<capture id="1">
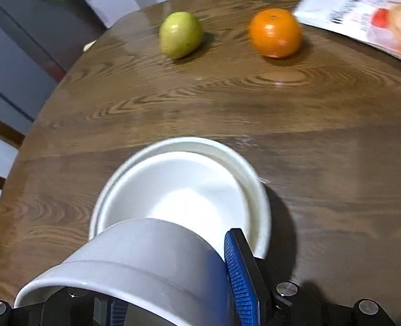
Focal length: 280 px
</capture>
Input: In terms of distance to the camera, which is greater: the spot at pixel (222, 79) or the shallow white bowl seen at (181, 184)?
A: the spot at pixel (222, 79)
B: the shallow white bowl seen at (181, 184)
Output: A
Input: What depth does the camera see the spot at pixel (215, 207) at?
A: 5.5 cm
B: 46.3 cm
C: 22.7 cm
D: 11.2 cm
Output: C
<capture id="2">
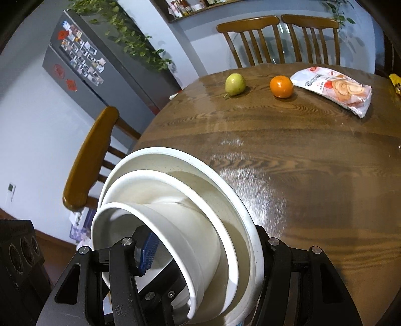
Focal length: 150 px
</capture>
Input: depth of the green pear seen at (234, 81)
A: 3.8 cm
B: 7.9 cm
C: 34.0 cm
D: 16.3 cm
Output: C
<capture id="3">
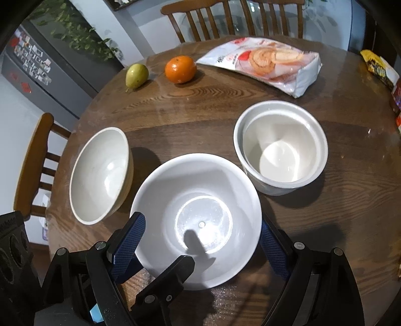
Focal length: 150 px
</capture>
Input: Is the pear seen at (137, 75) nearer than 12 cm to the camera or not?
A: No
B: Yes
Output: A
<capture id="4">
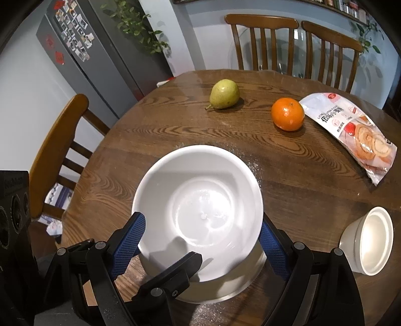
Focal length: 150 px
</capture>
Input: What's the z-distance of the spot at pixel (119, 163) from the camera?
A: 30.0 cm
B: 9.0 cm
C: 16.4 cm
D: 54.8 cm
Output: A
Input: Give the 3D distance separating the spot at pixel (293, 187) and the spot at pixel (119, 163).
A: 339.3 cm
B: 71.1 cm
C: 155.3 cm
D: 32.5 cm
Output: D
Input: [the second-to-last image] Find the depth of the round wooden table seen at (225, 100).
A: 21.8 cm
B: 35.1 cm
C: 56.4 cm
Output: A
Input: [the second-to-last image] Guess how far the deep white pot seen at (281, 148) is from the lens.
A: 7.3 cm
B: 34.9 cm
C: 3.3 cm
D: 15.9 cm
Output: D
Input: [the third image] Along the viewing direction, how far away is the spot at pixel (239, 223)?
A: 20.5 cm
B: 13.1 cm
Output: B
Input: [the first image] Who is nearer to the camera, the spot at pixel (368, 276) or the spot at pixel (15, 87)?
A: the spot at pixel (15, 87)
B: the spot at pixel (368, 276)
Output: B
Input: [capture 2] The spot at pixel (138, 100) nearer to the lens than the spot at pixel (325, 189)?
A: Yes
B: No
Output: B
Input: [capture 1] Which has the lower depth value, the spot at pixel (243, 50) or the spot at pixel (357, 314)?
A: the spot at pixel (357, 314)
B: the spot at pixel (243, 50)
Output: A
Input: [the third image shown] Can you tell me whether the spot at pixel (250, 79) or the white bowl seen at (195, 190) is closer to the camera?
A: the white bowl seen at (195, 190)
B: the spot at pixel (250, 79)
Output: A
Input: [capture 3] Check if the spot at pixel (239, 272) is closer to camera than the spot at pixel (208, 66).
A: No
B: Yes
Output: B
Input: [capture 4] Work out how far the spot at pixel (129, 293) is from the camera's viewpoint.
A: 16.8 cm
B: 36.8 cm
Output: A
